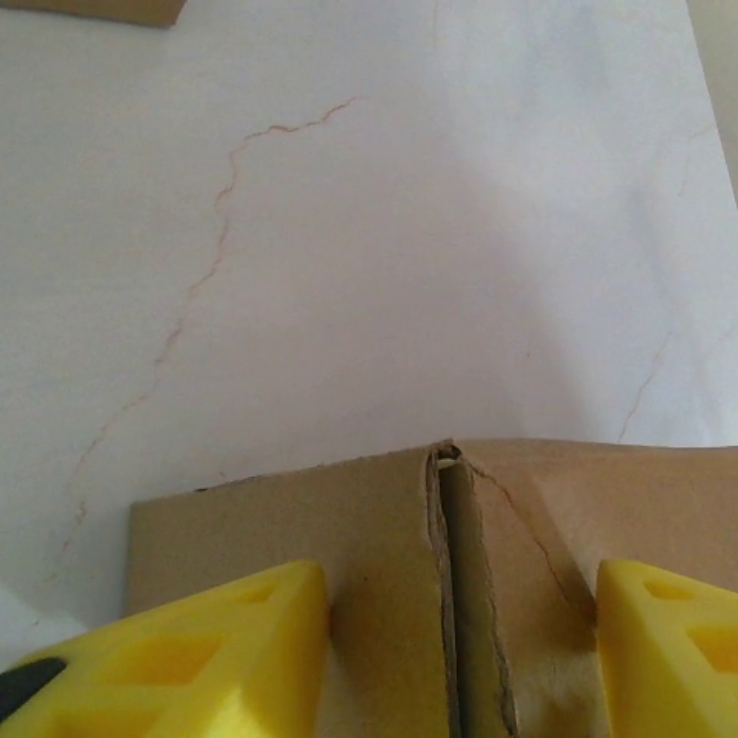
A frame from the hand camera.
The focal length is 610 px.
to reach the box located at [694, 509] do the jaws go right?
yes
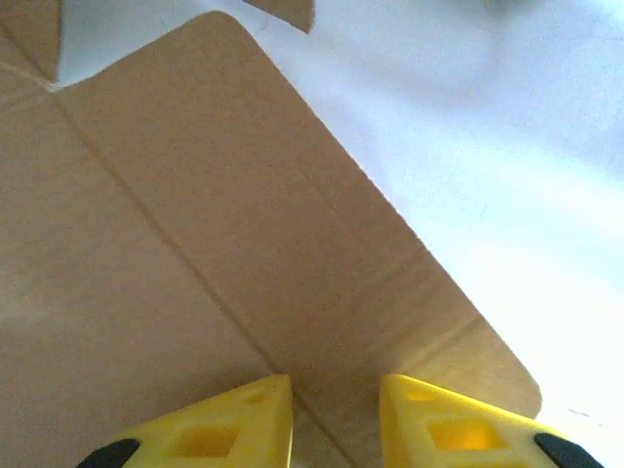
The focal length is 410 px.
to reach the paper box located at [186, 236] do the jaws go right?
no
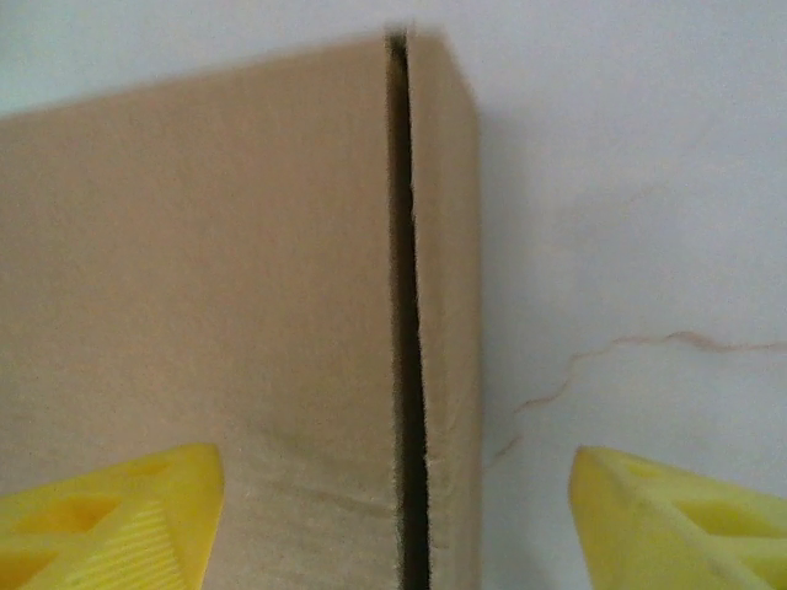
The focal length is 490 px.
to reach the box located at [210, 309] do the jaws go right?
no
